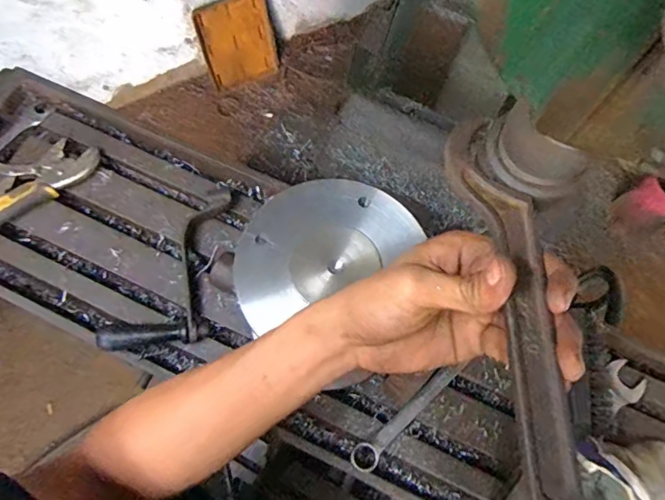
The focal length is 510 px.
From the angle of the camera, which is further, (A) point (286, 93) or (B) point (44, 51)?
(A) point (286, 93)

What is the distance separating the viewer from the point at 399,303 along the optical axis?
0.272 m

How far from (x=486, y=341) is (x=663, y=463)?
372mm

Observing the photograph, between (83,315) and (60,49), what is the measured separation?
116.1 cm

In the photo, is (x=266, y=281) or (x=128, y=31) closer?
(x=266, y=281)

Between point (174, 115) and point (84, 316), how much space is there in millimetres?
1352

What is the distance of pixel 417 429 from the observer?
54.6 centimetres

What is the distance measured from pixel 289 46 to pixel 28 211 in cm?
140.7

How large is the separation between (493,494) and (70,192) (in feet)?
1.869

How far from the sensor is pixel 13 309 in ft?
4.857

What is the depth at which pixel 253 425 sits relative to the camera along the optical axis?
344mm

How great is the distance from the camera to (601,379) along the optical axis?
1.760 ft

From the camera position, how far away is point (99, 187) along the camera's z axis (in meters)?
0.602

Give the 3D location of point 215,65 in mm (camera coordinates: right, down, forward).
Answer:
(-392, -615, 1699)

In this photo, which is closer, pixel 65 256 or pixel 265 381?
pixel 265 381

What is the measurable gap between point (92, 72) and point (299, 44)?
0.702 m

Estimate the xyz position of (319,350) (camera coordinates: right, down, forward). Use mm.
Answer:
(-8, 63, 318)

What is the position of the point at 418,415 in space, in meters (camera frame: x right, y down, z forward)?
(0.091, 0.175, 0.546)

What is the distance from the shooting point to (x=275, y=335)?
0.333 m

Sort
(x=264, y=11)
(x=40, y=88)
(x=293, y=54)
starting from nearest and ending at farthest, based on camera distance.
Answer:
(x=40, y=88) → (x=264, y=11) → (x=293, y=54)

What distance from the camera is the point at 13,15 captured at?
125.6cm

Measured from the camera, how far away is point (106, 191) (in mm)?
605

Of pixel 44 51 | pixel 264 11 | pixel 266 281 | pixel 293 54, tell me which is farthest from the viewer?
pixel 293 54
